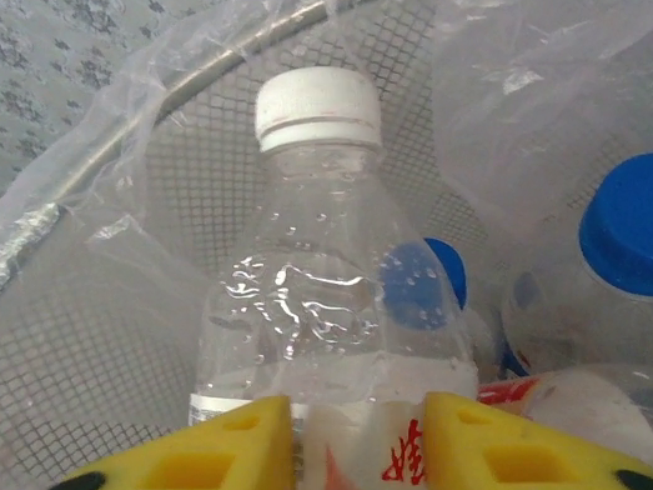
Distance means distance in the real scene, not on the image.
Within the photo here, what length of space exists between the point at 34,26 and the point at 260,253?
0.496 meters

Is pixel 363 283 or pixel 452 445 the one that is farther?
pixel 363 283

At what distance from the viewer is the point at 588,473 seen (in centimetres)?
6.1

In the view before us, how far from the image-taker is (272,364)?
0.308 ft

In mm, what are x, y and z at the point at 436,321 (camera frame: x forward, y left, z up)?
(101, -23, -16)

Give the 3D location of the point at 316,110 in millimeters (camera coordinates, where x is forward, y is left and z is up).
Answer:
(106, 2, 29)

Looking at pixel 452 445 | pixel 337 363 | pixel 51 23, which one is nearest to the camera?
pixel 452 445

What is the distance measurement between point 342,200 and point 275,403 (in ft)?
0.140

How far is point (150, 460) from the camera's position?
0.229 ft

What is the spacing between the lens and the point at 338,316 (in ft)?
0.308

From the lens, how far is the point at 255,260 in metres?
0.103

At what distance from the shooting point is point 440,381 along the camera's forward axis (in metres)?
0.096

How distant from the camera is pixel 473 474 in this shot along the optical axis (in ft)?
0.203

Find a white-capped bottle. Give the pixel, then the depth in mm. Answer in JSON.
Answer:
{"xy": [322, 299], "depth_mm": 95}

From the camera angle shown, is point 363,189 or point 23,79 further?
point 23,79

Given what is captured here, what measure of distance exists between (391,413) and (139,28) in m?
0.483

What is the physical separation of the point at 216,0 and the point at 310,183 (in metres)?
0.399

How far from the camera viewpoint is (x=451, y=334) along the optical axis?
10.3 cm
